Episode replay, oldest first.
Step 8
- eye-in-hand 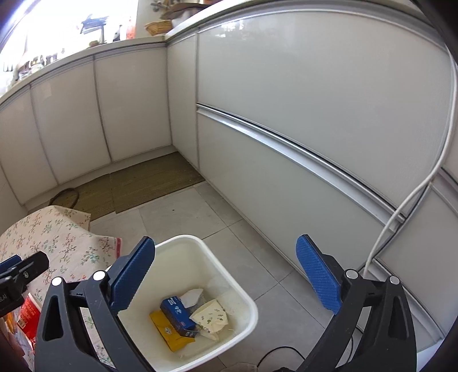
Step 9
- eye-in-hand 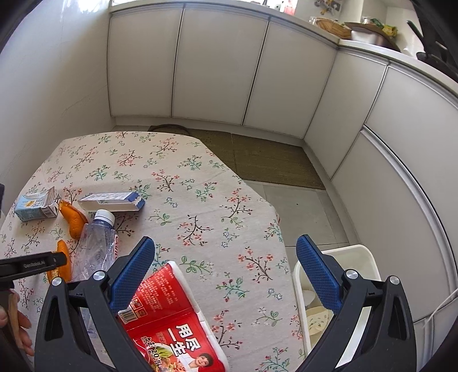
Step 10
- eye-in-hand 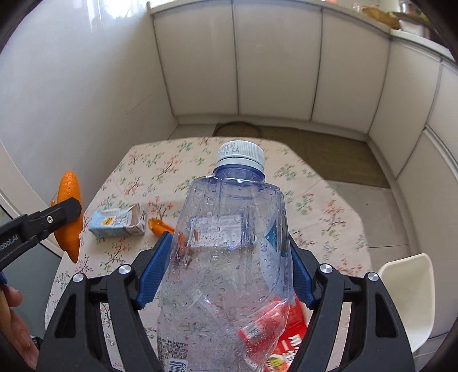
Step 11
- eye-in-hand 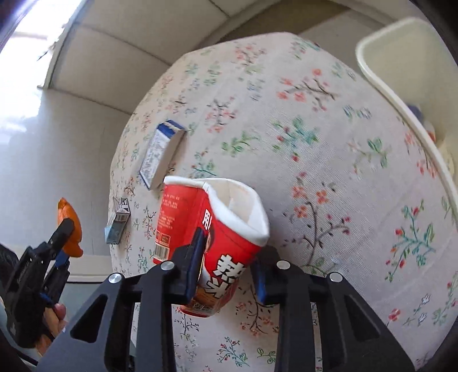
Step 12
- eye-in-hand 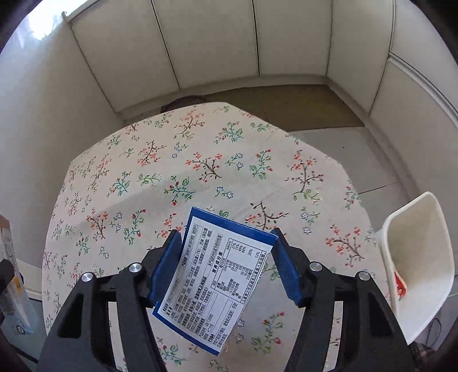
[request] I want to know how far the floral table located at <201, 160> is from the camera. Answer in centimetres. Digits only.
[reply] 25.6
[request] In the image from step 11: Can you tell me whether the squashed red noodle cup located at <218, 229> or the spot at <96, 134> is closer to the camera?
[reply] squashed red noodle cup located at <218, 229>
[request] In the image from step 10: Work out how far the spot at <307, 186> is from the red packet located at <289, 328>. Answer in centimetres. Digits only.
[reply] 26.2
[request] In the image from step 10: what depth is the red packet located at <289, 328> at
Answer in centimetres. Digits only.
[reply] 15.0
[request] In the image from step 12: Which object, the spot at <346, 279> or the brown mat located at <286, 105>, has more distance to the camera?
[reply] brown mat located at <286, 105>
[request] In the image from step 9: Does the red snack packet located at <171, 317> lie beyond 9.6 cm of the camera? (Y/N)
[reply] Y.
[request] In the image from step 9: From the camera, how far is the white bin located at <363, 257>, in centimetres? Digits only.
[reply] 27.7
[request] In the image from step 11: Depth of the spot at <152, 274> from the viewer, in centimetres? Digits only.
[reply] 6.9
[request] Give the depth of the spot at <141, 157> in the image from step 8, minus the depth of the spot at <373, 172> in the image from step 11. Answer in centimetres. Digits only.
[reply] 92.0
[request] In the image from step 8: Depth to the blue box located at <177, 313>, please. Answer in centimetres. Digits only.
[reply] 36.3
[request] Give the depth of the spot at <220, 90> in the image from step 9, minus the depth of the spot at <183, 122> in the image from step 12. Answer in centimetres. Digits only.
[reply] 48.6
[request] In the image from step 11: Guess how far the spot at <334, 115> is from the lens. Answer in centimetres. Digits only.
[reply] 11.4
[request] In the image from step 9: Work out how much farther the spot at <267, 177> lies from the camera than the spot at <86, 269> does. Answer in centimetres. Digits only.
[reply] 63.1
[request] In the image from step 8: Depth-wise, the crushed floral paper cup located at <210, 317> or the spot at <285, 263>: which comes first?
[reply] crushed floral paper cup located at <210, 317>
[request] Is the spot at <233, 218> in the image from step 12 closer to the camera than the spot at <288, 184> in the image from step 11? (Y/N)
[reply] N.
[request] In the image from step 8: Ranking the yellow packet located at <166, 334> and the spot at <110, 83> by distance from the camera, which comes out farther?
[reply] spot at <110, 83>
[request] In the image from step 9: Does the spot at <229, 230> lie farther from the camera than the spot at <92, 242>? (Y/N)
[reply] Y.
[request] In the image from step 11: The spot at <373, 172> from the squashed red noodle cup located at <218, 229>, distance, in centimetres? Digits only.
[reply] 11.2
